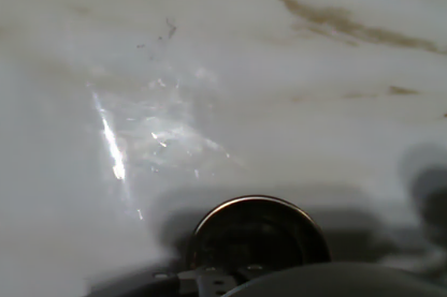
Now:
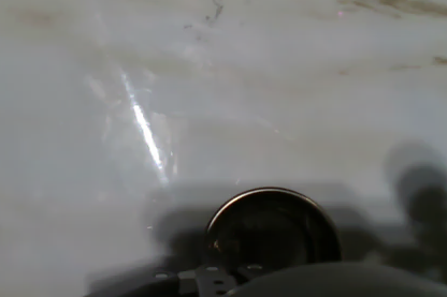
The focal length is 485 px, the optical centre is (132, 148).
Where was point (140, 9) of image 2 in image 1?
[93, 26]
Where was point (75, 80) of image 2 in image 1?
[24, 97]
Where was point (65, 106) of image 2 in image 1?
[12, 123]
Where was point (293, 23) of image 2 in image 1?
[247, 47]
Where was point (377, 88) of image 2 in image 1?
[329, 117]
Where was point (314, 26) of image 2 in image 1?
[268, 51]
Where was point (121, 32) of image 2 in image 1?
[73, 49]
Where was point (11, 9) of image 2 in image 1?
out of view
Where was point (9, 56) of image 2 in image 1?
out of view
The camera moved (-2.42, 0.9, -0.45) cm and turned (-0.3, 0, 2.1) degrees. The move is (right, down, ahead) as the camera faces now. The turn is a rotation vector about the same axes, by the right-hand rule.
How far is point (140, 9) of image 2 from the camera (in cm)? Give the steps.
Same point in image 1: (93, 26)
Lens distortion: small
Corrected for the turn = (93, 26) rotated by (0.3, 0, -2.1) degrees = (88, 25)
Shift in x = 88 − 140 = -52 px
Pixels from centre = 88 − 132 = -44 px
Depth = (focal length × move right − pixels from centre × move ahead) / shift = (485 × (-2.42) − (-44) × (-0.45)) / (-52) = (-1173.7 − 19.8) / (-52) = -1193.5 / (-52) = 23.0 cm
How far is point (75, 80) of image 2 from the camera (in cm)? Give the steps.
Same point in image 1: (24, 97)
Lens distortion: small
Corrected for the turn = (24, 97) rotated by (0.3, 0, -2.1) degrees = (22, 98)
Shift in x = 22 − 75 = -53 px
Pixels from centre = 22 − 132 = -110 px
Depth = (focal length × move right − pixels from centre × move ahead) / shift = (485 × (-2.42) − (-110) × (-0.45)) / (-53) = (-1173.7 − 49.5) / (-53) = -1223.2 / (-53) = 23.1 cm
